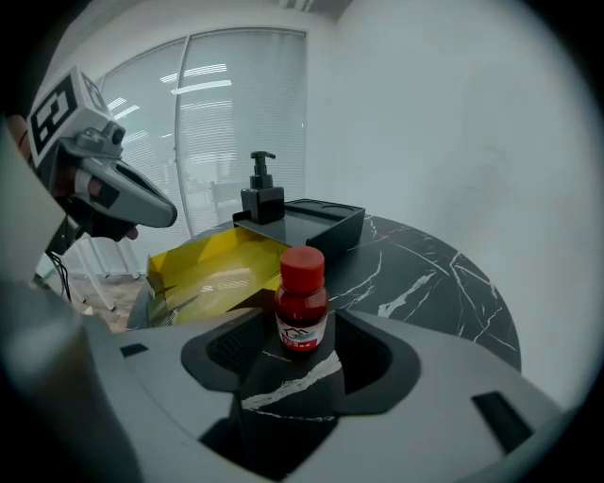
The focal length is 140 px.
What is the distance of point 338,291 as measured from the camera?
7.79 inches

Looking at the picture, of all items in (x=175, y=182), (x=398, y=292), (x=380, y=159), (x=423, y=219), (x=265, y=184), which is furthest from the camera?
(x=175, y=182)

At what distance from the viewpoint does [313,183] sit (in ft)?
3.792

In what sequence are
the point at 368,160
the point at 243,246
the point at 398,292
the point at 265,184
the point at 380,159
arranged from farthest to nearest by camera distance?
the point at 368,160 > the point at 380,159 > the point at 243,246 > the point at 265,184 > the point at 398,292

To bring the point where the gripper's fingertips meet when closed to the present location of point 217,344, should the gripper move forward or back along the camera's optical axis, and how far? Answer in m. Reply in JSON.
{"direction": "back", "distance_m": 0.062}

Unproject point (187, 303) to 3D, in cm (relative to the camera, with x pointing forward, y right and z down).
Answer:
(15.8, -16.1, 8.9)

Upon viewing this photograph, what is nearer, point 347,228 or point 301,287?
point 301,287

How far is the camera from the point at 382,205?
2.106ft

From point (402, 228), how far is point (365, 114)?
699 millimetres

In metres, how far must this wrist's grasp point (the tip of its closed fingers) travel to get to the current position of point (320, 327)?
0.035

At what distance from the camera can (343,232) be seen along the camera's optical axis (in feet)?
0.848

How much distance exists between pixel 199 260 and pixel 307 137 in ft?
4.097

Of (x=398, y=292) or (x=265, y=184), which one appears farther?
(x=265, y=184)

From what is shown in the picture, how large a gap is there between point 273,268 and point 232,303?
0.089 metres

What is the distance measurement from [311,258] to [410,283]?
220 millimetres

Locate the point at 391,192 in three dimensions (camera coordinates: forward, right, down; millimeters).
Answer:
(588, 415, -220)

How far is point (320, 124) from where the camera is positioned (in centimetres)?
93.0

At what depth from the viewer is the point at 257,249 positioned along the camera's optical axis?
0.295 meters

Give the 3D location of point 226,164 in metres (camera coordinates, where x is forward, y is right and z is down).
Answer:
(0.998, -0.619, -0.611)

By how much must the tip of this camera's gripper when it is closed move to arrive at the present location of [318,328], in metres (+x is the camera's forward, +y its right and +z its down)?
(0.006, 0.021, 0.025)

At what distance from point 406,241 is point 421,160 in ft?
1.195

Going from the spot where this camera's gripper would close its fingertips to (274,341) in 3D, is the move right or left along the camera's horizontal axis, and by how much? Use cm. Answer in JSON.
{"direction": "left", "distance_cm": 2.3}

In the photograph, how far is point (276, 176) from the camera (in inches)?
45.03

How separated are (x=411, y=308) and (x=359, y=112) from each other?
1011 mm

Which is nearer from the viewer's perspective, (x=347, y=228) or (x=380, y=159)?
(x=347, y=228)

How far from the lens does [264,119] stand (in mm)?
920

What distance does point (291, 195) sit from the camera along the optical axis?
49.27 inches
